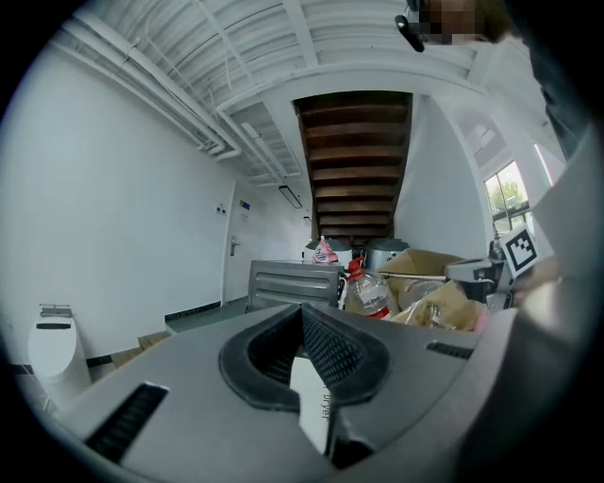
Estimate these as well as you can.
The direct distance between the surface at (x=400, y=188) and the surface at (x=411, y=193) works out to 0.17 meters.
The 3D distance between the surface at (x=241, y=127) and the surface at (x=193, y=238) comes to 1.48 meters.
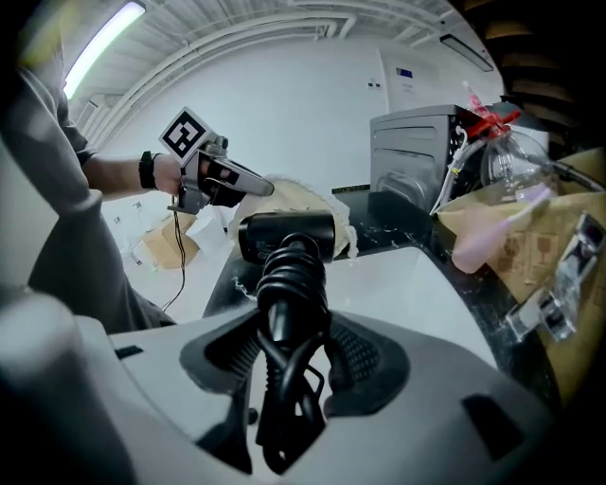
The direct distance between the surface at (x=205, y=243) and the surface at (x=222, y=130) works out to 1.56 meters.
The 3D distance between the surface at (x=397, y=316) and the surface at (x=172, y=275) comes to 2.47 meters.
